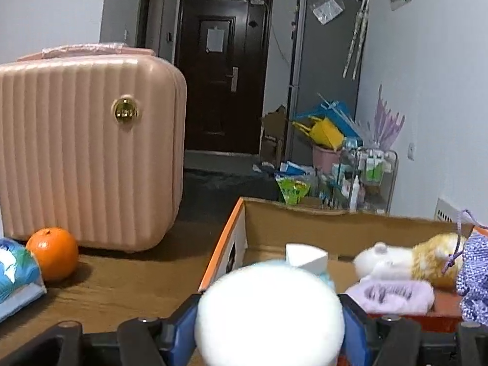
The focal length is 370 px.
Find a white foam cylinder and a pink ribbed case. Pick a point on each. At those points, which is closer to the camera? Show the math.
White foam cylinder: at (268, 330), depth ≈ 11.6 cm
Pink ribbed case: at (51, 142), depth ≈ 35.9 cm
Depths: 11.6 < 35.9
Closer to the camera: white foam cylinder
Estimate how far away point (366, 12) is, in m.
2.571
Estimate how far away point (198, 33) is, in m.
4.179
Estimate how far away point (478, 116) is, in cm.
116.9
